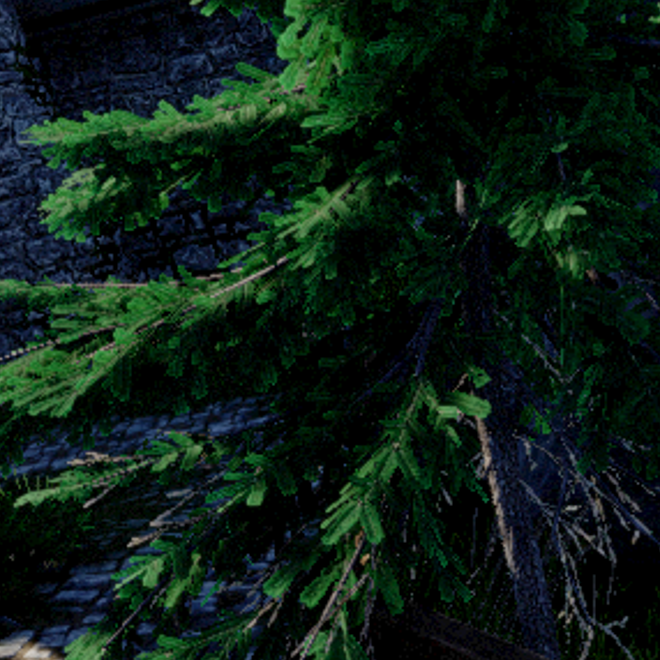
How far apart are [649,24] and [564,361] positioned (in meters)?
1.86

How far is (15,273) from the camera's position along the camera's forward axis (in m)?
16.4

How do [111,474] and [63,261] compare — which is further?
[63,261]

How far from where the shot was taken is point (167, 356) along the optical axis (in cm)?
383

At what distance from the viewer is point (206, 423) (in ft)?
44.2

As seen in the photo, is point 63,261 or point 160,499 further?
point 63,261

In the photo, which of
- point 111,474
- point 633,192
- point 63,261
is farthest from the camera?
point 63,261

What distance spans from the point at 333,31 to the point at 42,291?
3.05 m

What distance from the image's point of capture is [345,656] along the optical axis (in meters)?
2.86

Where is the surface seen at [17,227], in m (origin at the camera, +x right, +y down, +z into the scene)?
(-6.45, -2.21, 16.16)

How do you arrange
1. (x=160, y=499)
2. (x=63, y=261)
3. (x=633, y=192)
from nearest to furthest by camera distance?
(x=633, y=192)
(x=160, y=499)
(x=63, y=261)

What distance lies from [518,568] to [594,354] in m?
2.42

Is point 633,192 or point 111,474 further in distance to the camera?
point 111,474

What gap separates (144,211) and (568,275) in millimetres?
2196

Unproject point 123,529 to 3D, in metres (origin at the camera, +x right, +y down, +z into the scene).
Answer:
(-2.32, 2.27, 8.93)

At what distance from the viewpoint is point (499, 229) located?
4.57 metres

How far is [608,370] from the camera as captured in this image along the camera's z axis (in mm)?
3025

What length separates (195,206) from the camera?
18725mm

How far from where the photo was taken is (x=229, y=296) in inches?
160

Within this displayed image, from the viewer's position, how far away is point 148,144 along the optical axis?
2.92m

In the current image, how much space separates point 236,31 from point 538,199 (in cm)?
1592

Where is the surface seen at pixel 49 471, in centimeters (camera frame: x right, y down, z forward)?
(-466, 236, 1324)

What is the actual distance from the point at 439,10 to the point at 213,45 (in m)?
15.6
